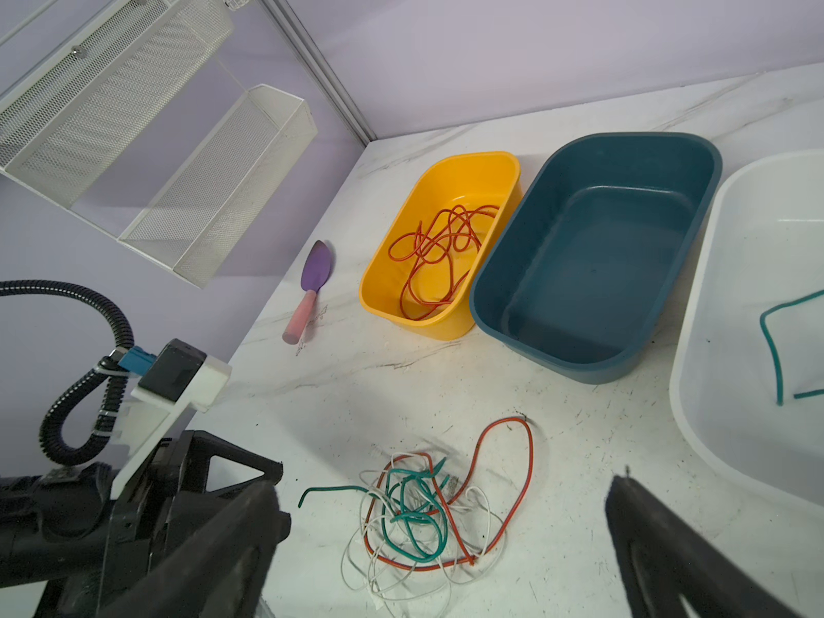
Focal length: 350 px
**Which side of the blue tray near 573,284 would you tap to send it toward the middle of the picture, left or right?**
Right

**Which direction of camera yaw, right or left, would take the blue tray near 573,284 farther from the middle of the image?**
Left

